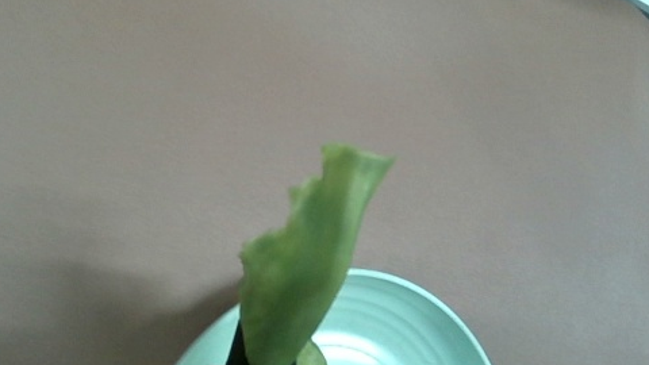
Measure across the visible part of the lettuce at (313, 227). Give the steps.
True size ≈ 5.7 cm
Endpoints: (246, 348), (358, 149)
Size in the image = √((358 - 246)² + (348 - 149)²) = 228 px
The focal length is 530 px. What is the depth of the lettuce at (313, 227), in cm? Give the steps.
Distance = focal length × true size / size in the image = 530 × 5.7 / 228 = 13.2 cm
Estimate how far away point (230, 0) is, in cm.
27.6
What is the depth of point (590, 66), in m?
0.39
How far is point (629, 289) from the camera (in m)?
0.37
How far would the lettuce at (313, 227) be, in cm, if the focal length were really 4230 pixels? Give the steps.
Distance = focal length × true size / size in the image = 4230 × 5.7 / 228 = 105.8 cm
